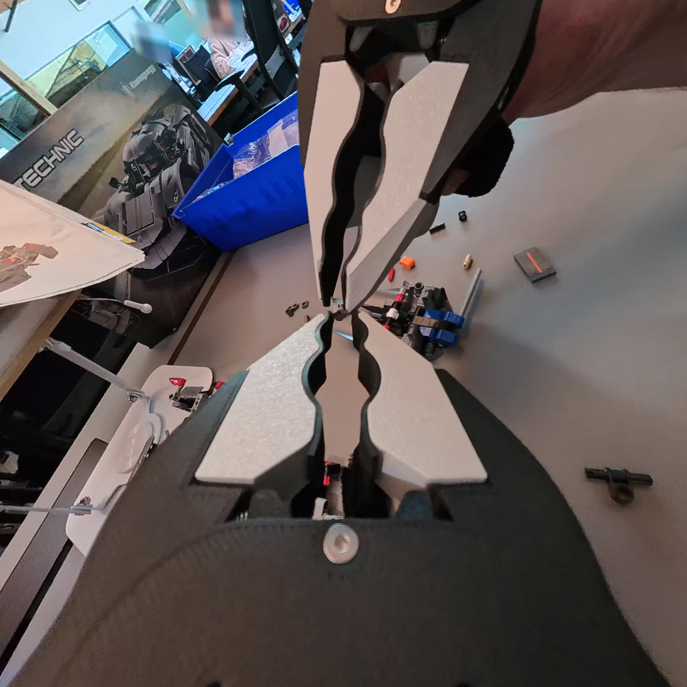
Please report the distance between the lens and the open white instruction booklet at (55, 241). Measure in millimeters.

312

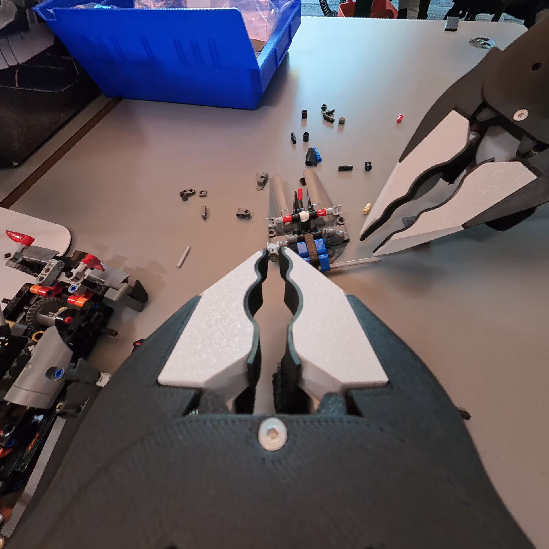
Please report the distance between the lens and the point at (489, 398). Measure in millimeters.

159

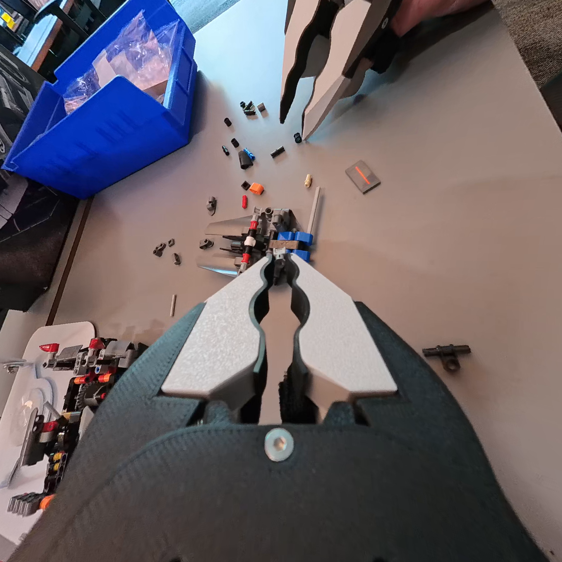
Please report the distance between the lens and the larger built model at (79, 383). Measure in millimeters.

244

